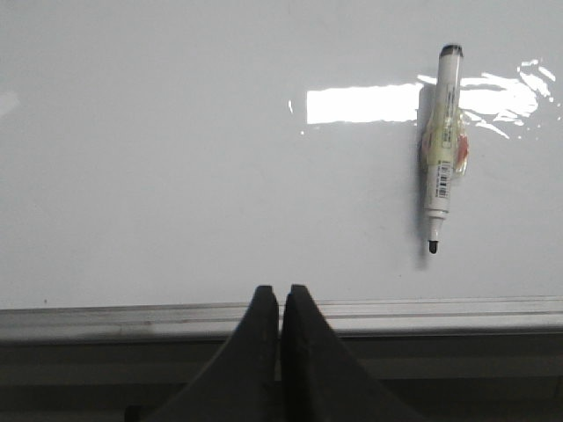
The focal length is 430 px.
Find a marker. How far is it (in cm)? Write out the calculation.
Position in the image: (442, 127)
Edges: (439, 234), (446, 46)
Span in the image = sqrt((446 - 439)^2 + (234 - 46)^2) = 188 px
True span ≈ 12.9 cm
Distance = focal length * true span / span in the image = 430 * 12.9 / 188 = 29.5 cm
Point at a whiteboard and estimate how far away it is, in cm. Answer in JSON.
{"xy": [174, 171], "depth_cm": 29.9}
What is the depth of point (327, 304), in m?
0.272
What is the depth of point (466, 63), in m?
0.320
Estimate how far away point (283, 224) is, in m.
0.288
